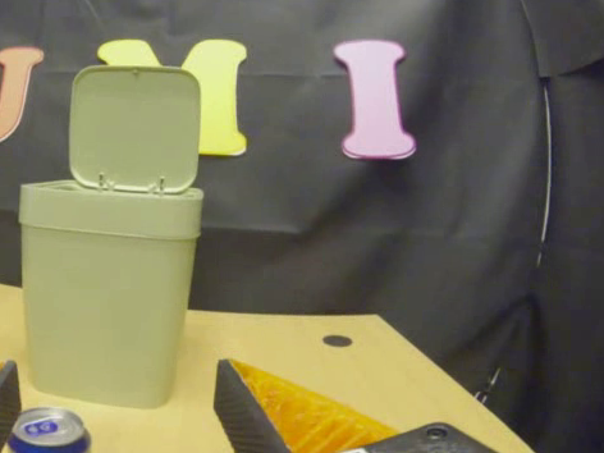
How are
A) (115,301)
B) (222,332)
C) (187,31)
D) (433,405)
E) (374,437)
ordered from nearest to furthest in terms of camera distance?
1. (374,437)
2. (115,301)
3. (433,405)
4. (222,332)
5. (187,31)

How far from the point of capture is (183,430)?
406 millimetres

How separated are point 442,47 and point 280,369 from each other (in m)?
0.832

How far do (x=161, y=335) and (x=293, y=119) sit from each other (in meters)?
0.602

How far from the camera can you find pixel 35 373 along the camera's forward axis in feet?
1.245

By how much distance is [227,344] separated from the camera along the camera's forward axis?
0.671 m

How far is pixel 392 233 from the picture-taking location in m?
0.892

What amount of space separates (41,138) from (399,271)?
2.889ft

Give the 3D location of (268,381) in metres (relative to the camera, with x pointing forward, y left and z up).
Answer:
(0.139, 0.007, -0.063)

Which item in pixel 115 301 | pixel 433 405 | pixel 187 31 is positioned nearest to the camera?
pixel 115 301

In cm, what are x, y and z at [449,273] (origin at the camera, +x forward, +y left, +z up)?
(91.6, -36.3, -12.5)

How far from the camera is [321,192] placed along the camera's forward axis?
2.827 ft

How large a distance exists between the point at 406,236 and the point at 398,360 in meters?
0.325

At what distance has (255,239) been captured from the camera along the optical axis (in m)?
0.855

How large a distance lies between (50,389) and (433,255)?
2.621ft

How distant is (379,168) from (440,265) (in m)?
0.290

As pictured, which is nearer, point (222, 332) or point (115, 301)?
point (115, 301)

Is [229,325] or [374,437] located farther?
[229,325]

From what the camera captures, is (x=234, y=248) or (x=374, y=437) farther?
(x=234, y=248)

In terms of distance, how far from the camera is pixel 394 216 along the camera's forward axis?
34.86 inches

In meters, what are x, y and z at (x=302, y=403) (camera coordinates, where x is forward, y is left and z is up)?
(0.125, -0.006, -0.065)

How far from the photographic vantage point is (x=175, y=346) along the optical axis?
43.7 cm

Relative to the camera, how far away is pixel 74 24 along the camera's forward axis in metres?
0.755
